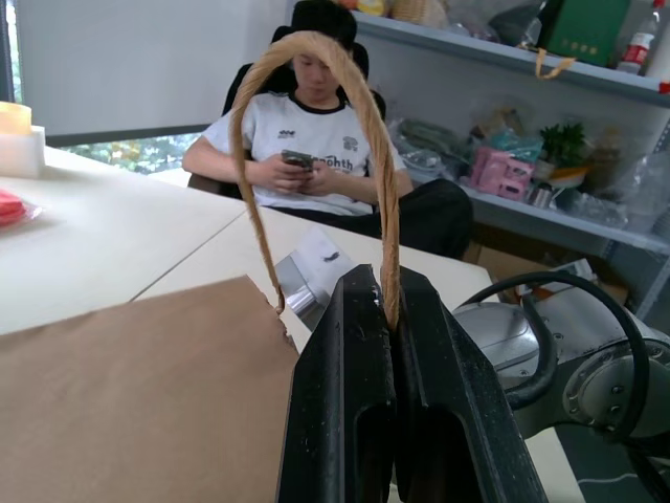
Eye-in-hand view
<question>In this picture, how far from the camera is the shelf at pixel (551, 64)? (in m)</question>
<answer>approx. 1.192 metres</answer>
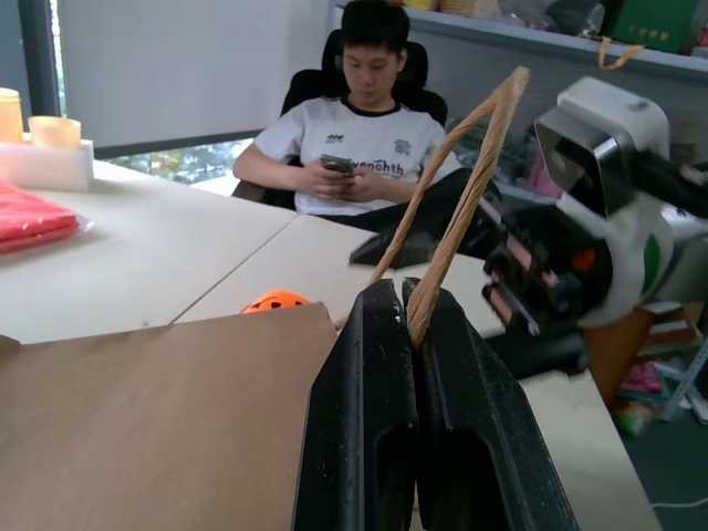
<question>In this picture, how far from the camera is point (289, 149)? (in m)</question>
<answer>approx. 1.110 metres</answer>
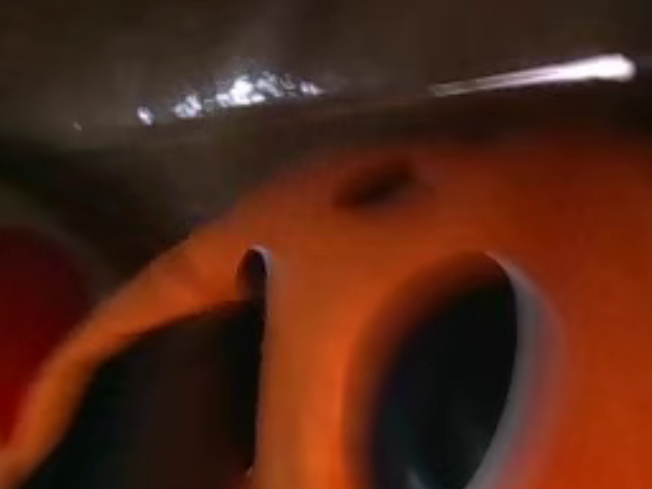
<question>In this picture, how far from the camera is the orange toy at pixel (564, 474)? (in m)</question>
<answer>approx. 0.090 metres</answer>
